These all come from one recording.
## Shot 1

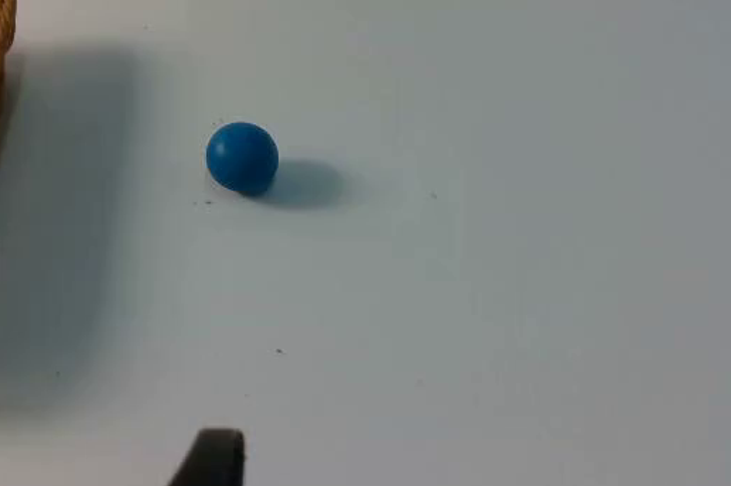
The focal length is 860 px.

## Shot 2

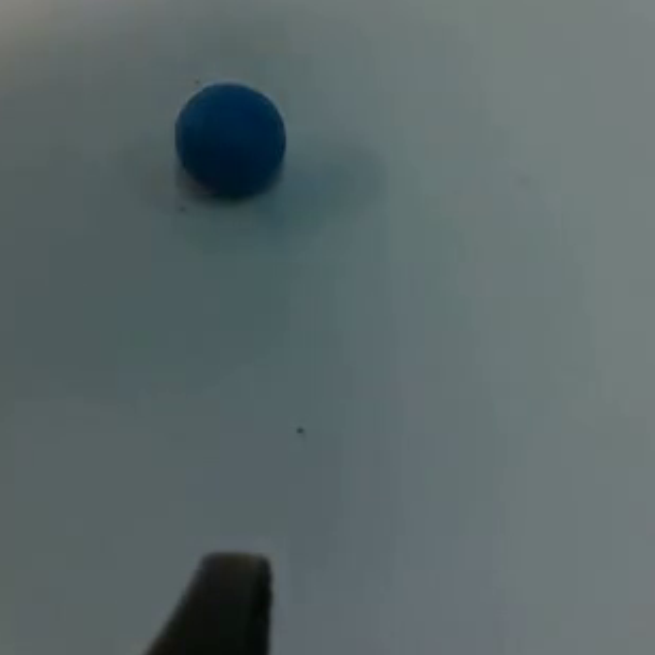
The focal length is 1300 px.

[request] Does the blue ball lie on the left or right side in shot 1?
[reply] left
